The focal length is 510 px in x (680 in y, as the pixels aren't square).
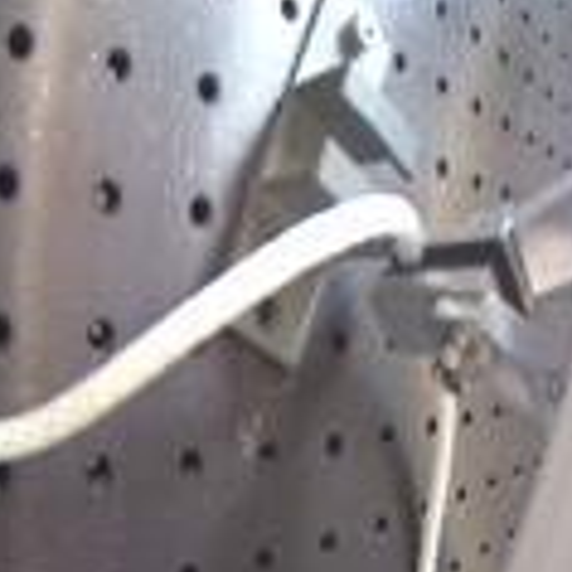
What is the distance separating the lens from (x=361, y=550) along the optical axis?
16.4 cm

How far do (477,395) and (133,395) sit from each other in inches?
5.72

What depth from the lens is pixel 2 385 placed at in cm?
9.8

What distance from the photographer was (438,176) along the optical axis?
183 mm

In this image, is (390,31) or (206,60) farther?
(390,31)

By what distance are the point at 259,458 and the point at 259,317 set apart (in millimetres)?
30

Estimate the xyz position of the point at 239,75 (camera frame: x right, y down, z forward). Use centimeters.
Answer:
(-1.2, -4.2, 13.2)

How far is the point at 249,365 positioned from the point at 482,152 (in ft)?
0.417

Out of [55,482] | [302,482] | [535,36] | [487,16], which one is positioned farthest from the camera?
[535,36]

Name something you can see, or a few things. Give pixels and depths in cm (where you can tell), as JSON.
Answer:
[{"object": "cable", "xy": [167, 336]}, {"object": "fixture", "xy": [336, 157], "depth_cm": 11.6}]

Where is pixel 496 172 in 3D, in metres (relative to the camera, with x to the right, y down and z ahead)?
(0.092, -0.038, 0.209)

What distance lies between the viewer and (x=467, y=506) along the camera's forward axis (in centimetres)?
20.2

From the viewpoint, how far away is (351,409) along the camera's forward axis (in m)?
0.159

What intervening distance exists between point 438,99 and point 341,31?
53 millimetres

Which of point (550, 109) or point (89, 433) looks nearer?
point (89, 433)

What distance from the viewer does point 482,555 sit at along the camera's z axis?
0.214 metres

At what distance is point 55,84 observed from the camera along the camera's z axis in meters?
0.103

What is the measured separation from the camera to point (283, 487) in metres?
0.144
